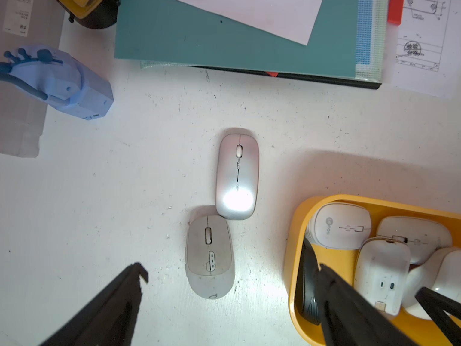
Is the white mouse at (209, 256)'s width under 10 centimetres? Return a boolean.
True

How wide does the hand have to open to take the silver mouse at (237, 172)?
It's about 5.5 centimetres across.

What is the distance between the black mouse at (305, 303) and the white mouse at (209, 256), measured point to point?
12.3 centimetres or so.

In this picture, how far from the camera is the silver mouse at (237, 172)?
26.6 centimetres from the camera.

